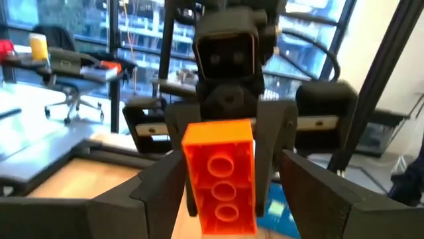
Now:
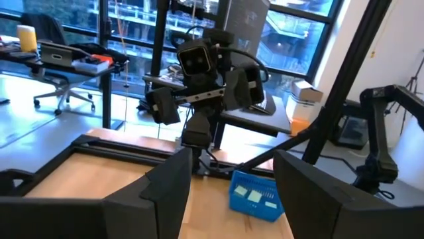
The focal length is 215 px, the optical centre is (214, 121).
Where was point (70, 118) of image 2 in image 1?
[79, 126]
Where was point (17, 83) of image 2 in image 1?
[30, 93]
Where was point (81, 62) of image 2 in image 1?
[90, 68]
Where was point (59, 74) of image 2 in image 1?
[69, 82]
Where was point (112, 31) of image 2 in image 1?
[123, 42]
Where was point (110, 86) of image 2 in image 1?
[118, 93]
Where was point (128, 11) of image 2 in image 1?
[138, 24]
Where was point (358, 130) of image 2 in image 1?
[376, 137]
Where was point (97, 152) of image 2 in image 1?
[99, 157]
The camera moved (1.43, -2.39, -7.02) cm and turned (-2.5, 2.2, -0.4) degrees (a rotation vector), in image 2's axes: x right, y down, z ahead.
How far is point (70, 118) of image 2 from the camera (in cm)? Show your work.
Same point in image 1: (79, 126)
Lens distortion: small
Corrected for the turn = (79, 126) rotated by (2.5, -2.2, 0.4) degrees = (67, 116)
Shift in x = 67 − 70 = -3 px, too small to triangulate
Estimated depth ≈ 254.0 cm
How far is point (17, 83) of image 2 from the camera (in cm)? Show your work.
Same point in image 1: (30, 93)
Lens distortion: small
Corrected for the turn = (30, 93) rotated by (2.5, -2.2, 0.4) degrees = (14, 81)
Shift in x = 14 − 17 = -3 px, too small to triangulate
Estimated depth ≈ 312.8 cm
